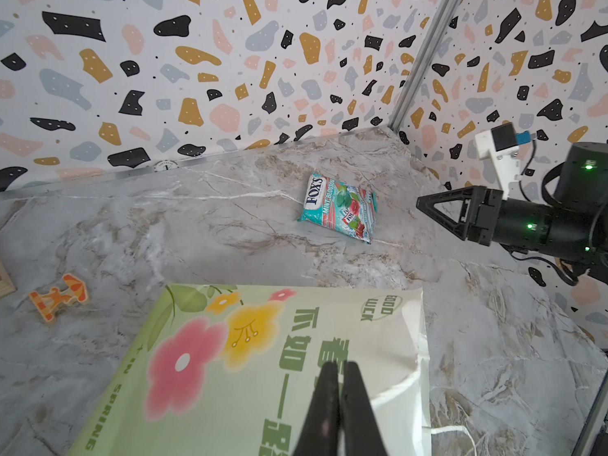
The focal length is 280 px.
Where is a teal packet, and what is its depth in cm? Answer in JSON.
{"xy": [339, 205], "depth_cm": 51.4}
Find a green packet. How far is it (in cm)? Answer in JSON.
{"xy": [211, 386], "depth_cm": 17.2}
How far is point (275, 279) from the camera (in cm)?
43.3
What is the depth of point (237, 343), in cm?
19.0
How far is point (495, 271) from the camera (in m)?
0.586
